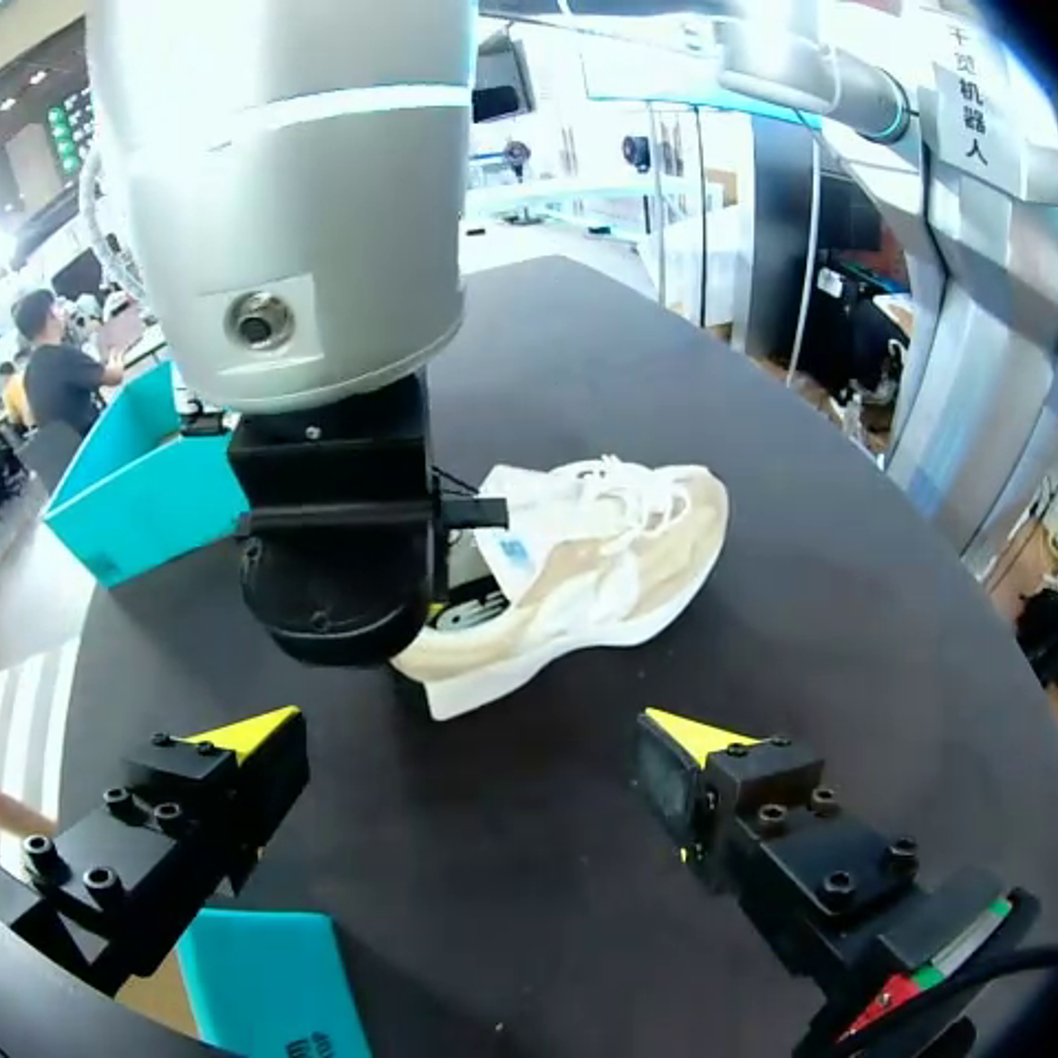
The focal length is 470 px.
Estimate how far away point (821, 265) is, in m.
1.318
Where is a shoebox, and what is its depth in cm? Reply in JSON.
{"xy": [148, 494], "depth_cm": 41.8}
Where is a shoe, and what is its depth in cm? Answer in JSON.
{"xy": [607, 549], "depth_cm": 28.0}
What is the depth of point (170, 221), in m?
0.063
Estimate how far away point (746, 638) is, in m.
0.304
